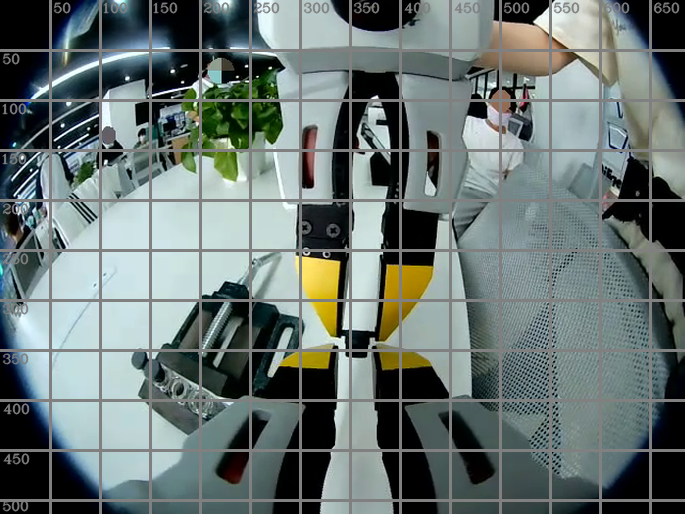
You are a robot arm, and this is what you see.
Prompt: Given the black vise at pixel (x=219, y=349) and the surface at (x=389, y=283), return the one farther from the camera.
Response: The black vise at pixel (x=219, y=349)

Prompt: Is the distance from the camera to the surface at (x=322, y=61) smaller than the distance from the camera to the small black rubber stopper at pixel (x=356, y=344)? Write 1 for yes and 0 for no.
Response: 1

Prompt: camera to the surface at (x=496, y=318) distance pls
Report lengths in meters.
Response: 0.204 metres

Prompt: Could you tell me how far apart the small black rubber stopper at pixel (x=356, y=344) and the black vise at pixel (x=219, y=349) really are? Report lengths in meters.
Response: 0.135 metres

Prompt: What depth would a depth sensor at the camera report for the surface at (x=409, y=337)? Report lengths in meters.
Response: 0.204 metres

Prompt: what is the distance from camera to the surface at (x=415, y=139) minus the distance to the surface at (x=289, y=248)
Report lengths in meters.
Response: -0.237 metres

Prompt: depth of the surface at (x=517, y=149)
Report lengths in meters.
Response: 0.967 metres

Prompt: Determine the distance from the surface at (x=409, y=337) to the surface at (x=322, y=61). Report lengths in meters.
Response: 0.221 metres

